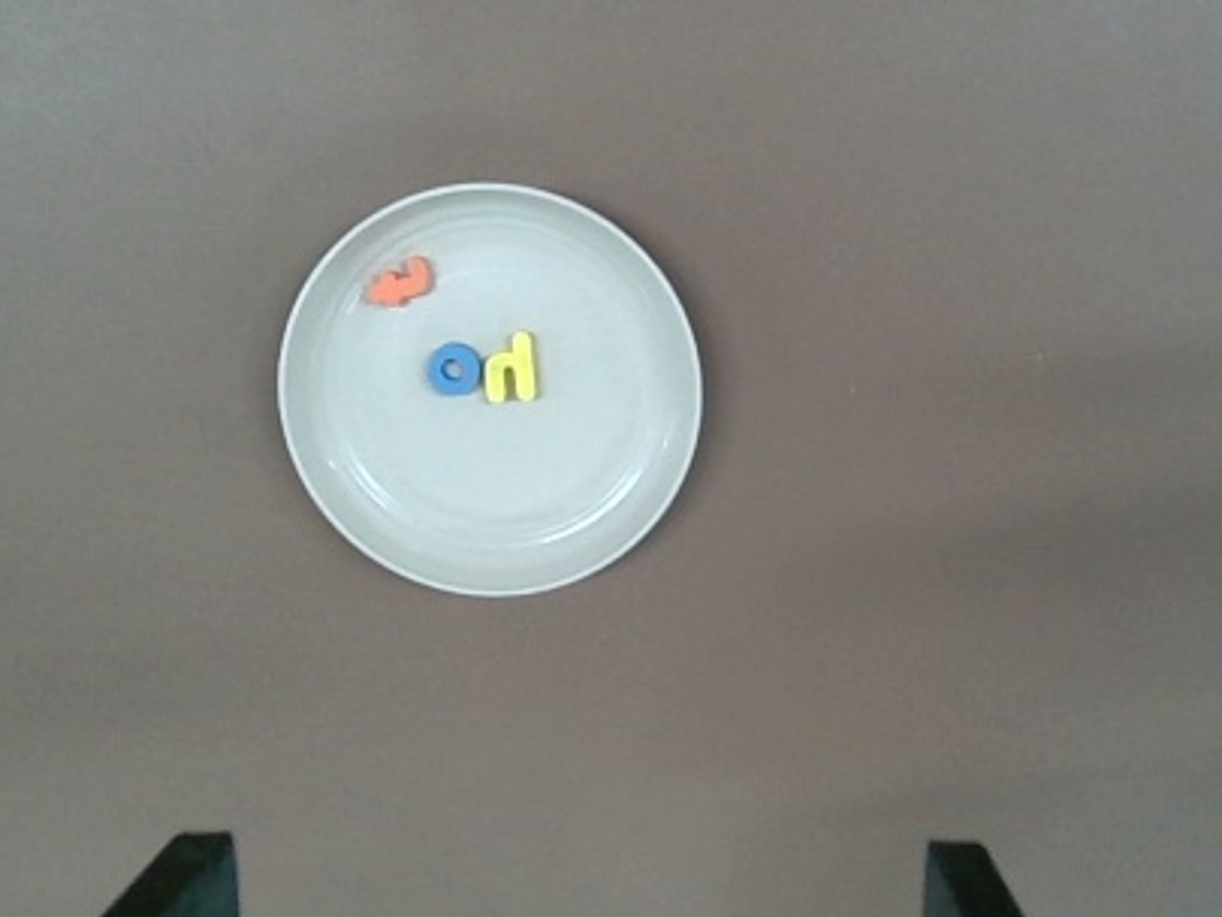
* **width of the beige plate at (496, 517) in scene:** 20 centimeters
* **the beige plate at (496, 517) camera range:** 59 centimeters
